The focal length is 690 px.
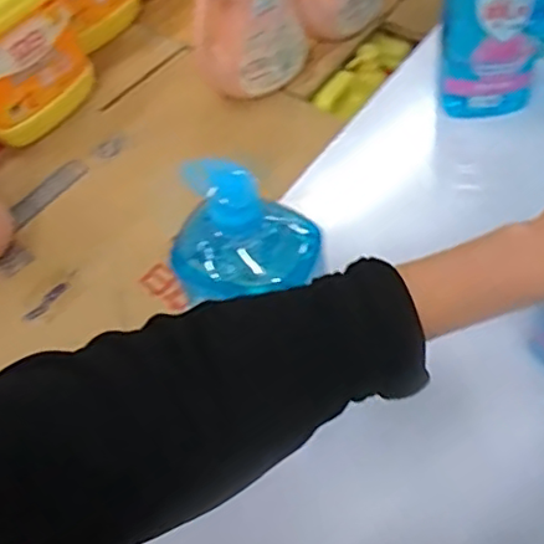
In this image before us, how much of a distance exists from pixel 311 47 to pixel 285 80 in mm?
76

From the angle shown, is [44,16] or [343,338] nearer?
[343,338]

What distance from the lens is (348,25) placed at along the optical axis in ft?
3.059

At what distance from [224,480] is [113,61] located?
0.744 m

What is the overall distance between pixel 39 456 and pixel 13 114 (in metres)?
0.598

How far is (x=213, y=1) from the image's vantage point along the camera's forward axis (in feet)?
2.658

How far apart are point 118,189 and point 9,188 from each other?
136 mm

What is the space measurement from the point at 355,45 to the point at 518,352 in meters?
0.515

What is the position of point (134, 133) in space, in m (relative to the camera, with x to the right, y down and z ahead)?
(-0.166, -0.170, 0.882)

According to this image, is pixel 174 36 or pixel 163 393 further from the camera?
pixel 174 36

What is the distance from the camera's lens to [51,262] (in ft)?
2.614

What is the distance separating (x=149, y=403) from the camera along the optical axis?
0.377 m

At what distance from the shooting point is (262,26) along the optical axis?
2.703 ft

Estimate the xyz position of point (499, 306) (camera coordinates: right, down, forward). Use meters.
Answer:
(0.133, 0.020, 0.393)

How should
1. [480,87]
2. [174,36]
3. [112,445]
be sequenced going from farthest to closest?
1. [174,36]
2. [480,87]
3. [112,445]

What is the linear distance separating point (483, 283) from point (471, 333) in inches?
10.47

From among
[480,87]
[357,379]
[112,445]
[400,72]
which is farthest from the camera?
[400,72]

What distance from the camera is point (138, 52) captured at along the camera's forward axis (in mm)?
995

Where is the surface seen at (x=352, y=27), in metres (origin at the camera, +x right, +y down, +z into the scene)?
(0.110, -0.330, 0.939)

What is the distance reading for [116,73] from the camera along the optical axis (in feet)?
3.197

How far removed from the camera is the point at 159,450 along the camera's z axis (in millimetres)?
383

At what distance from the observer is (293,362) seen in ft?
1.325

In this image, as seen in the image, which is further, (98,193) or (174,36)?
(174,36)
